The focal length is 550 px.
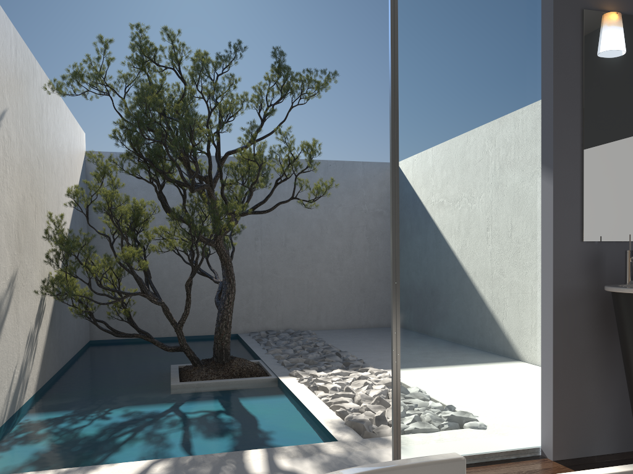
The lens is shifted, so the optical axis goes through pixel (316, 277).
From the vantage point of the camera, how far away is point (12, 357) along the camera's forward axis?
4082 mm

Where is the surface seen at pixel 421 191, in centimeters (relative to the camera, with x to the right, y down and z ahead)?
(56, -45, 290)

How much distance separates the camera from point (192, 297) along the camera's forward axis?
328 inches

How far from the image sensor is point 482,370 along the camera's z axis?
302 centimetres

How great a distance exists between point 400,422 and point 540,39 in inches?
89.1

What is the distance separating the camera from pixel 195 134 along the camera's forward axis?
14.0 feet

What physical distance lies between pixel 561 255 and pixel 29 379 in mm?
4168

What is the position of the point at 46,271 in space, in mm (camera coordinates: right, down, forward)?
(-2594, -51, 5245)

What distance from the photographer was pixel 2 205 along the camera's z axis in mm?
3910

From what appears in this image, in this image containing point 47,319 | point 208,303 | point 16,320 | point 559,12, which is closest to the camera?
point 559,12

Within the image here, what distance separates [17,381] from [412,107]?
11.6ft

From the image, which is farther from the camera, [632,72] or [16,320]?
[16,320]

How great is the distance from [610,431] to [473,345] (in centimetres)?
96

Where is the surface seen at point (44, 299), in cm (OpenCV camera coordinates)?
(-257, 21, 517)

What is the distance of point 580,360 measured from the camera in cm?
305

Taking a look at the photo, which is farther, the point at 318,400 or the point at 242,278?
the point at 242,278

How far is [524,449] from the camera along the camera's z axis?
3090 millimetres

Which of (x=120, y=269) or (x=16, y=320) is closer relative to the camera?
(x=16, y=320)

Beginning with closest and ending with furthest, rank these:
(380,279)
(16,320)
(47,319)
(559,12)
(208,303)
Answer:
(559,12) < (16,320) < (47,319) < (208,303) < (380,279)

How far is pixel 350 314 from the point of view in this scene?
9000mm

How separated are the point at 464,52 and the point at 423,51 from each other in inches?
9.6

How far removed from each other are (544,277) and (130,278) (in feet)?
21.2

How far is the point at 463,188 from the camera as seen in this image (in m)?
2.96
